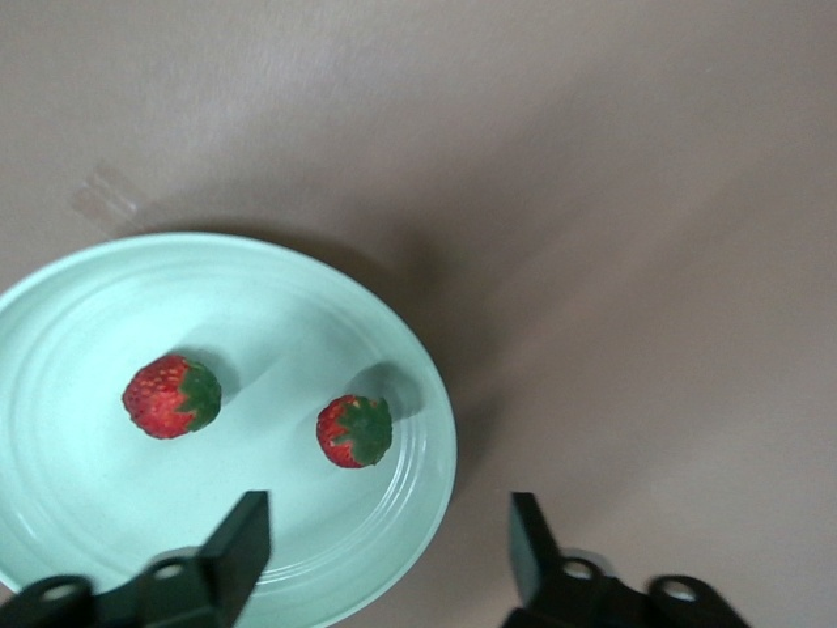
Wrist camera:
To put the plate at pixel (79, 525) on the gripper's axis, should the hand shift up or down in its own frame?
Move the gripper down.
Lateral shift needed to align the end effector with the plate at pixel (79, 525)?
It comes to 0.14 m to the left.
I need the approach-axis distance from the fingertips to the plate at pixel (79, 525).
Approximately 0.05 m.
